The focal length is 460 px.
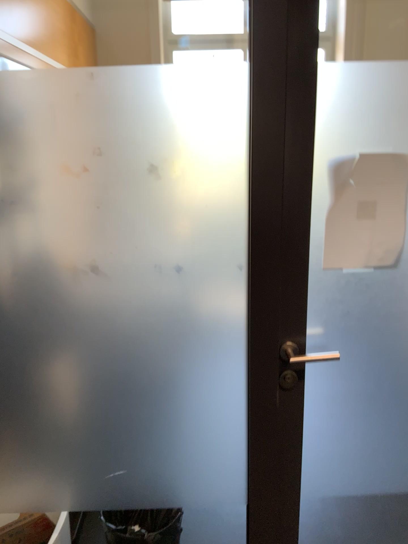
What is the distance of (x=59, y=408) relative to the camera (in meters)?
1.29

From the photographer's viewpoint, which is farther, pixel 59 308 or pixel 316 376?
pixel 316 376

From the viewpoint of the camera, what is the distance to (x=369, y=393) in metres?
1.31

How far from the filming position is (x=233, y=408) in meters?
1.31

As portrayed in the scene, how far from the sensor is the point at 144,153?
111 centimetres

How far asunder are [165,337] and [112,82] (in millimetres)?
656

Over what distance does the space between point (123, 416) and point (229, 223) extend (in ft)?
2.07

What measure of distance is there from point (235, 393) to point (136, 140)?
0.74 m

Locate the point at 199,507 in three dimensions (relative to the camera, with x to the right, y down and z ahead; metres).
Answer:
(-0.01, 0.74, 1.40)

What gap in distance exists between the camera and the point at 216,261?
118 cm

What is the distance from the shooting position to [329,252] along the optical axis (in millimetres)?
1198

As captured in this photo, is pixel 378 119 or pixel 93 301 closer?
pixel 378 119

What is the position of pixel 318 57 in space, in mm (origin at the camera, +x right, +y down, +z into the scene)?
(271, -489, 1067)

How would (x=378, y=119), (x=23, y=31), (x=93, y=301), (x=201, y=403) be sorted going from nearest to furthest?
(x=378, y=119)
(x=93, y=301)
(x=201, y=403)
(x=23, y=31)

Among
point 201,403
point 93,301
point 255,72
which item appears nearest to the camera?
point 255,72

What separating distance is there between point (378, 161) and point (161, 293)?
642 millimetres

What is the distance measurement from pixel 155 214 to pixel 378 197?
1.87ft

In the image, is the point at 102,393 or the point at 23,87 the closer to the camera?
the point at 23,87

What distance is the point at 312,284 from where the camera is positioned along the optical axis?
3.93ft

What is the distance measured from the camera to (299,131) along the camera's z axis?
1096 millimetres

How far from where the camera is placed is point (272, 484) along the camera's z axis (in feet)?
4.43

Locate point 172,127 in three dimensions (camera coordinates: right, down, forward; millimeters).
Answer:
(-75, -334, 1100)

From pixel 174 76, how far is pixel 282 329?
687mm
